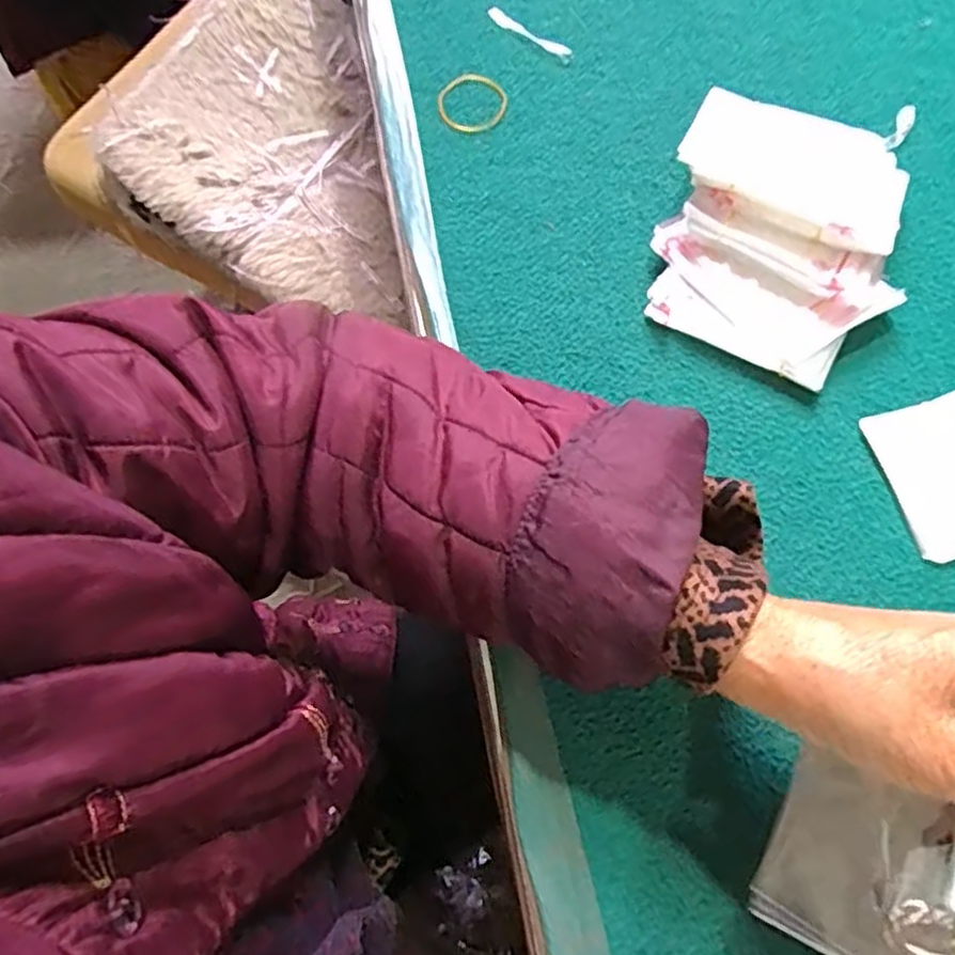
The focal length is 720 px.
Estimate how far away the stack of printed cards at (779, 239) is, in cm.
37.5
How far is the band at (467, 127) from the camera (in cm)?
43.6
